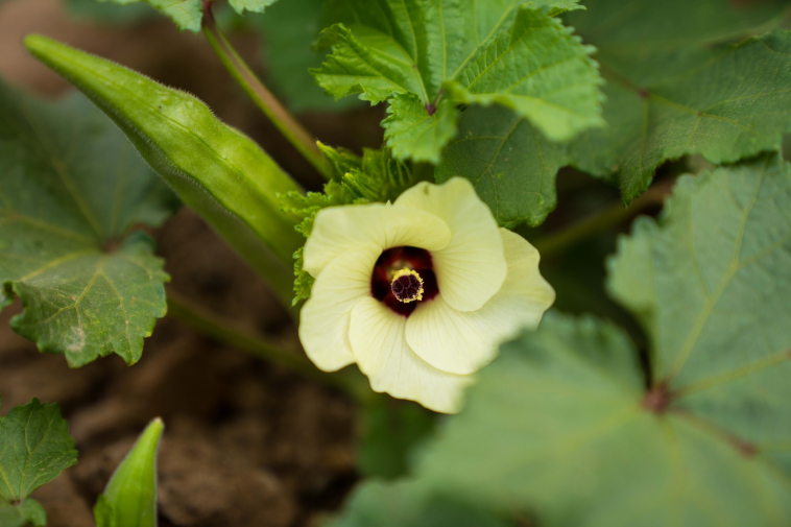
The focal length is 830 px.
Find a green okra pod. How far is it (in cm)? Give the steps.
Pixel: (192, 156)
Edge pixels: (33, 34), (294, 249)
Span in pixels = sqrt((294 - 33)^2 + (249 - 34)^2) = 338 px
Actual span ≈ 9.6 cm
Depth = focal length * actual span / span in pixels = 830 * 9.6 / 338 = 23.6 cm
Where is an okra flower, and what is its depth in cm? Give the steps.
Pixel: (418, 290)
Edge pixels: (304, 307), (540, 276)
Span in pixels = sqrt((540 - 304)^2 + (307 - 276)^2) = 238 px
Actual span ≈ 6.1 cm
Depth = focal length * actual span / span in pixels = 830 * 6.1 / 238 = 21.3 cm
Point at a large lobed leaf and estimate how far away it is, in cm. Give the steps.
Pixel: (505, 164)
Edge pixels: (459, 123), (554, 207)
Span in pixels = sqrt((554 - 459)^2 + (207 - 123)^2) = 127 px
Actual span ≈ 3.5 cm
Depth = focal length * actual span / span in pixels = 830 * 3.5 / 127 = 22.9 cm
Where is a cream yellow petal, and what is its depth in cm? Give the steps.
Pixel: (370, 232)
Edge pixels: (308, 239), (446, 223)
Span in pixels = sqrt((446 - 308)^2 + (239 - 223)^2) = 139 px
Actual span ≈ 3.4 cm
Depth = focal length * actual span / span in pixels = 830 * 3.4 / 139 = 20.3 cm
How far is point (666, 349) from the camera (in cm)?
19.8
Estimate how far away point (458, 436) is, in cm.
18.0
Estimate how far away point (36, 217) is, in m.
0.265
